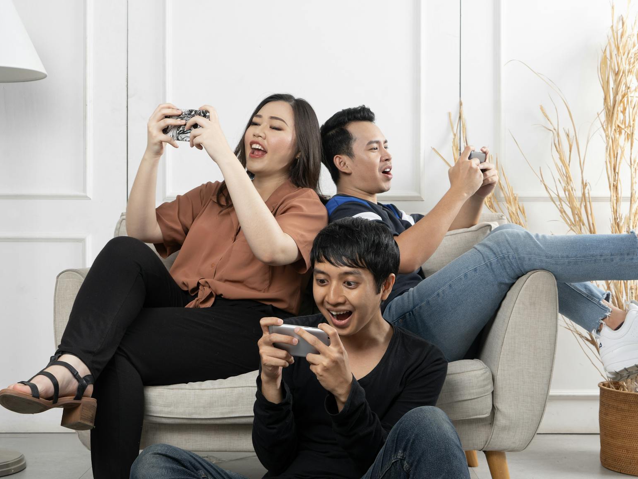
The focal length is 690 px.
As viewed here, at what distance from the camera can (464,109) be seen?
2631mm

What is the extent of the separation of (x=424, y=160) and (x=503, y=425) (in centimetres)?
125

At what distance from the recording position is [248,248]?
1769 millimetres

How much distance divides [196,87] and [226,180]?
1126 millimetres

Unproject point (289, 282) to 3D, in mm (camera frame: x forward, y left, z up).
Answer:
(1761, 76, -111)

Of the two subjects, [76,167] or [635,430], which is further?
[76,167]

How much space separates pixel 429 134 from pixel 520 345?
3.95 ft

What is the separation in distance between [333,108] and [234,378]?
51.9 inches

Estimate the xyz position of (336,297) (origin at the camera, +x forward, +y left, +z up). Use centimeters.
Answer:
(129, -3, -11)

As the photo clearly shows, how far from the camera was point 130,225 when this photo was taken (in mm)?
1881

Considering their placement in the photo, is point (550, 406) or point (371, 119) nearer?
point (371, 119)

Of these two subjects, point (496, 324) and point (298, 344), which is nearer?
point (298, 344)

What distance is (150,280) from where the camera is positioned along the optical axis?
1.63 metres

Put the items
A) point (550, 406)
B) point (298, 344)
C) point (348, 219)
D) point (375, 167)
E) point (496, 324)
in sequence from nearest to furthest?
1. point (298, 344)
2. point (348, 219)
3. point (496, 324)
4. point (375, 167)
5. point (550, 406)

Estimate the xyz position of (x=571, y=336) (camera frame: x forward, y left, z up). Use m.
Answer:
(2.61, -0.97, -0.37)

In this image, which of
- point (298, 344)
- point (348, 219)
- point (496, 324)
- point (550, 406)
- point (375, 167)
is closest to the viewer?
point (298, 344)

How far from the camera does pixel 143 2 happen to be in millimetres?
2644

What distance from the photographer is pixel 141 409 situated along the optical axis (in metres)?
1.55

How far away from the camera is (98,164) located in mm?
2647

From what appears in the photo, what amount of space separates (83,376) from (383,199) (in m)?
1.46

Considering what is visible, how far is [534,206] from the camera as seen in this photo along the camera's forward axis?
2628 millimetres

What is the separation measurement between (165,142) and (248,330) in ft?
1.77

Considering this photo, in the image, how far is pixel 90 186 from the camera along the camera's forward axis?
2639 millimetres
